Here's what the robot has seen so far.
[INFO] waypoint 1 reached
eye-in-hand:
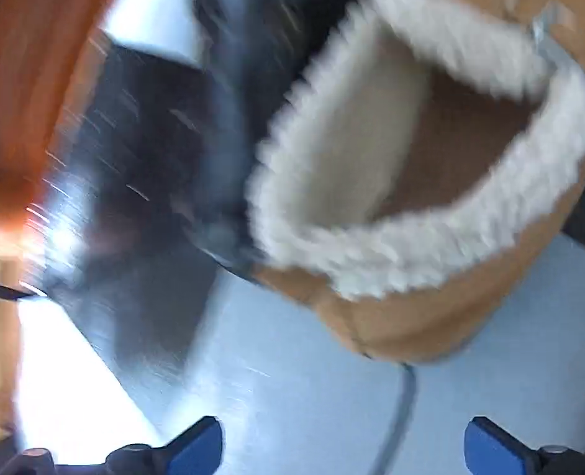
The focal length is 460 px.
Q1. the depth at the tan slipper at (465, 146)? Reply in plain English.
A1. 7.8 inches, roughly.

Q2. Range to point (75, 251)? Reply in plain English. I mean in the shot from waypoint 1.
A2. It's about 15.3 inches away.

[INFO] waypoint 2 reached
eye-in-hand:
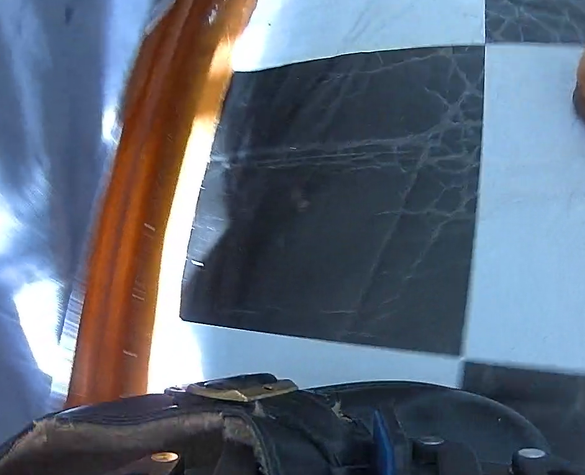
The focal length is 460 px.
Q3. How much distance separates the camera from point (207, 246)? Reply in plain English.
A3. Its depth is about 17.8 inches.

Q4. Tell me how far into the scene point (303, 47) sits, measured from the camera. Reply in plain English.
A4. It's roughly 18.7 inches from the lens.

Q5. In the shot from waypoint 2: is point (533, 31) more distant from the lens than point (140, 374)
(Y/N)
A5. N

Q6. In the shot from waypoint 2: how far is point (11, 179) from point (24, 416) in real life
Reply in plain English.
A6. Approximately 7.4 inches.

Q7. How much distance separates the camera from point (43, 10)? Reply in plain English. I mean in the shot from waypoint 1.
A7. The camera is 15.5 inches from point (43, 10).

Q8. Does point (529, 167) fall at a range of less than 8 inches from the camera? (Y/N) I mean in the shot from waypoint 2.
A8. N

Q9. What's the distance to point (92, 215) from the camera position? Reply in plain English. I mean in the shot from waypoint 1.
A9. The camera is 14.7 inches from point (92, 215).

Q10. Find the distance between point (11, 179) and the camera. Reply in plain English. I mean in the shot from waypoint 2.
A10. That's 12.6 inches.

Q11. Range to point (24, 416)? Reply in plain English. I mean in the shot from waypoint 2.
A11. Looks like 12.1 inches.

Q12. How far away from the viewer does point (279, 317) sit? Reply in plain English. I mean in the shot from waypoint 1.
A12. It's 10.2 inches away.

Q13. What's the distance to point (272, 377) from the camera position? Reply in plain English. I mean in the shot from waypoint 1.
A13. 10.3 inches.

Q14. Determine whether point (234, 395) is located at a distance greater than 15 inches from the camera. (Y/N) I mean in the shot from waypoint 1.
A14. N

